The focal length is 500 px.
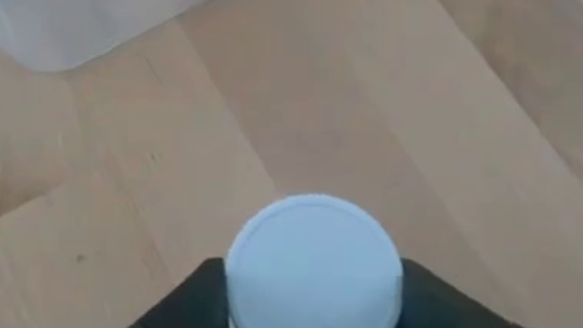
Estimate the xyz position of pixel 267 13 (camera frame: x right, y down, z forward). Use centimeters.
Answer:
(-1.0, -5.9, 20.2)

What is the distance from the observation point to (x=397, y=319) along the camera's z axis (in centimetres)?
9.2

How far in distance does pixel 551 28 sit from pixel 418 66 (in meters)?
0.054

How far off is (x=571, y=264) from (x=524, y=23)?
93 millimetres

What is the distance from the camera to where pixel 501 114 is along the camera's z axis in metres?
0.187

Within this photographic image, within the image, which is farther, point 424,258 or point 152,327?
point 424,258

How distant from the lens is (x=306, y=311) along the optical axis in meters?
0.093

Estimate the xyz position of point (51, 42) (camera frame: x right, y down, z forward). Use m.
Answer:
(-0.096, -0.048, 0.196)

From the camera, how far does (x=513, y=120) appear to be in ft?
0.610

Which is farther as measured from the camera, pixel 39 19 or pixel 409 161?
pixel 39 19

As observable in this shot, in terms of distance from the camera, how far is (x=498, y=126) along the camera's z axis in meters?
0.185

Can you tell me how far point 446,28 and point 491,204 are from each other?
0.072m

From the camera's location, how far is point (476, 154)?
0.181 meters

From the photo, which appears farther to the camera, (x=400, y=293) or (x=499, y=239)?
(x=499, y=239)

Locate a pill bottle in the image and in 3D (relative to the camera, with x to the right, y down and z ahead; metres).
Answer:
(314, 288), at (0.004, 0.024, 0.095)

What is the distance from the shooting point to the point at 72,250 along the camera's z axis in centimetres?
16.5

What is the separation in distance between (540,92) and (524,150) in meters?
0.025

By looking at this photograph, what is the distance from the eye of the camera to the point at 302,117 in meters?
0.185
